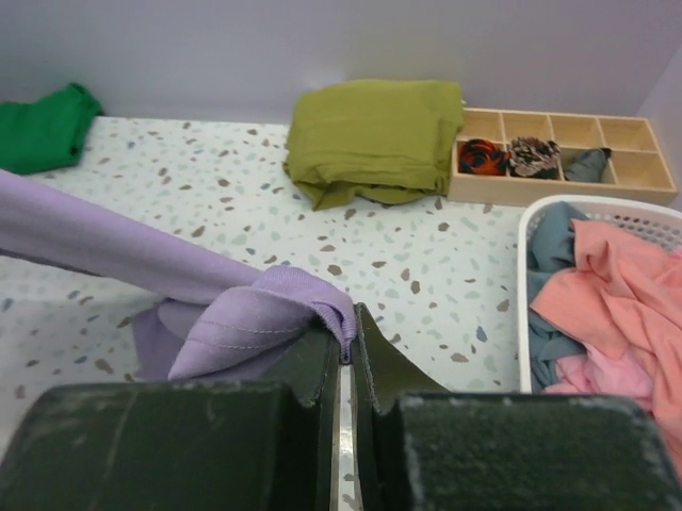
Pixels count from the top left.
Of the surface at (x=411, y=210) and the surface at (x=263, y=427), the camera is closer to the surface at (x=263, y=427).
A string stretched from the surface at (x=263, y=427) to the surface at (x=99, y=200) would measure 76 centimetres.
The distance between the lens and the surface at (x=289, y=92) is 74 centimetres.
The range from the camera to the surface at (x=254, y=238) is 62 centimetres.
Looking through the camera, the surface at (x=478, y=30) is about 61 centimetres away.
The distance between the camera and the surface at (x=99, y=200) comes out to 67 centimetres.
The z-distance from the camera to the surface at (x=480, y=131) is 68 centimetres.
